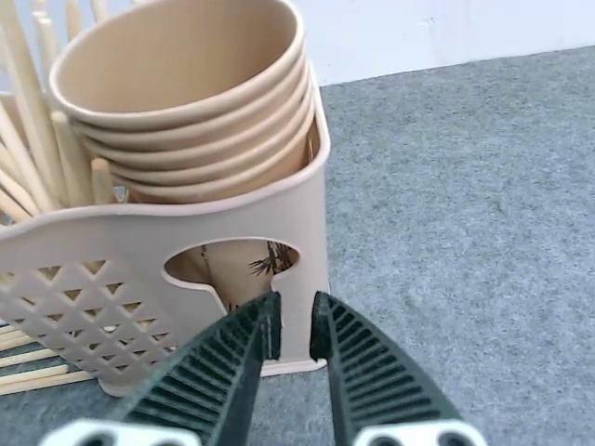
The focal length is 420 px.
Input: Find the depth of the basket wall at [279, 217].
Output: roughly 138 millimetres
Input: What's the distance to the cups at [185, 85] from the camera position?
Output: roughly 165 millimetres
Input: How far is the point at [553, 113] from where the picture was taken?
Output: roughly 402 millimetres
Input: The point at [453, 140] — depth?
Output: roughly 387 millimetres
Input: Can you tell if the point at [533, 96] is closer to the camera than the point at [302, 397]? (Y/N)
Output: N
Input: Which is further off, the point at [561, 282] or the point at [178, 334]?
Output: the point at [561, 282]
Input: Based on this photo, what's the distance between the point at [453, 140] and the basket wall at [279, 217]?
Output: roughly 297 millimetres
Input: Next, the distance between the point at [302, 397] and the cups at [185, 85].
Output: roughly 174 millimetres
